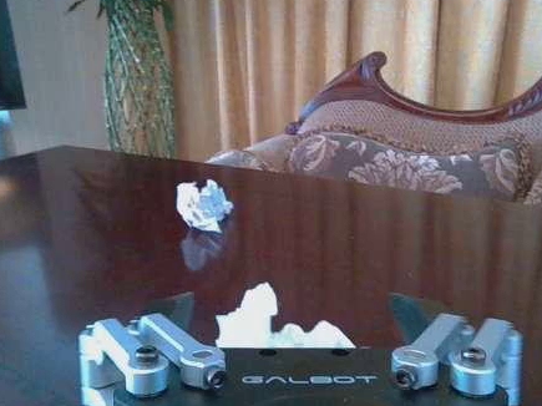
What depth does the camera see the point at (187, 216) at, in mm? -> 413 mm
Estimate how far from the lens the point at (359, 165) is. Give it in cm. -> 147.7 cm
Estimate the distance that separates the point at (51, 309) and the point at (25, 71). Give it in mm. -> 2574 mm
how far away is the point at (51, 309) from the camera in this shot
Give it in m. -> 0.304 m
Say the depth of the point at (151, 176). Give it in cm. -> 58.4 cm
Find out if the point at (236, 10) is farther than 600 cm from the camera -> no
